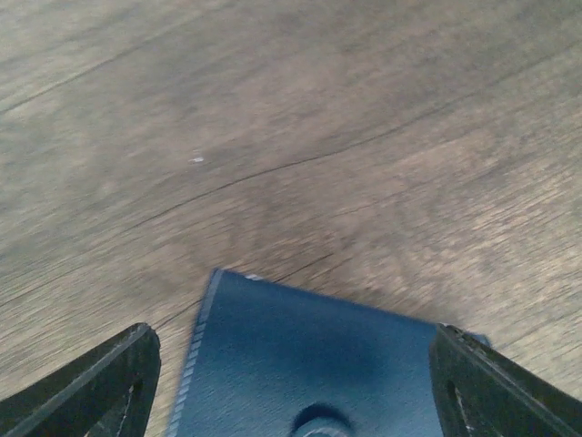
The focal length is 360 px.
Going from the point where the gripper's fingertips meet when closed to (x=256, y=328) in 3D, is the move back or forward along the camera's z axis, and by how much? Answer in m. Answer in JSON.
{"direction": "forward", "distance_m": 0.031}

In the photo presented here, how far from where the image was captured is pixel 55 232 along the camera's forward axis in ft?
0.50

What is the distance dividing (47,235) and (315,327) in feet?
0.40

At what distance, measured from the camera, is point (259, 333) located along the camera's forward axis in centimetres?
12.5

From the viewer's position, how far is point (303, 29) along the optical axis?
17.5cm

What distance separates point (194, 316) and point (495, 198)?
139 millimetres

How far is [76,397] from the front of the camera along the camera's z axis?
0.06 m

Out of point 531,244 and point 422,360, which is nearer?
point 422,360

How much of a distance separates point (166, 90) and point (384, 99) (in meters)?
0.10

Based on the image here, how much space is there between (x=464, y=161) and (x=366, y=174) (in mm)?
45

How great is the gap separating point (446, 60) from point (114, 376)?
185 millimetres

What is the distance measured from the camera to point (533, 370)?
14.0 cm

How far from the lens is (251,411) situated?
0.12 m

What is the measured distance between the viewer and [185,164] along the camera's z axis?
0.16 metres

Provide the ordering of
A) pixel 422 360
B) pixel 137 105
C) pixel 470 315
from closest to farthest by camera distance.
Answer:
pixel 422 360, pixel 470 315, pixel 137 105

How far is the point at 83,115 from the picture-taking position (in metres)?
0.17

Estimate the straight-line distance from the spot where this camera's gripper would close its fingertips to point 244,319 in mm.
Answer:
36

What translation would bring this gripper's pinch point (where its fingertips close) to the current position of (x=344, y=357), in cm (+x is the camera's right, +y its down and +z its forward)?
(1.8, 1.4, 2.8)

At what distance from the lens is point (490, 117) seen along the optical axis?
0.16 metres

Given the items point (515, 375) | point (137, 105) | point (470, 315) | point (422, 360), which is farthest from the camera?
point (137, 105)

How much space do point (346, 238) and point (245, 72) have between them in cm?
9.3

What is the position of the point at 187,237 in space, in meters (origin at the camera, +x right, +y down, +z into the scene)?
(-0.044, 0.008, 0.153)

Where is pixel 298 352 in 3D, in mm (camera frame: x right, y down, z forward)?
(3, 47, 123)

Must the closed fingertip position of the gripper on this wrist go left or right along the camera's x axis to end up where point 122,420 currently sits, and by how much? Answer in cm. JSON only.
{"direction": "left", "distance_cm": 4.0}

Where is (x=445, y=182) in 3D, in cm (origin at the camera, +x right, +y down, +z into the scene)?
(6.9, -1.6, 15.7)

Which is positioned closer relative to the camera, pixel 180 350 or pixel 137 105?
pixel 180 350

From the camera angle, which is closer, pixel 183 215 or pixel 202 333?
pixel 202 333
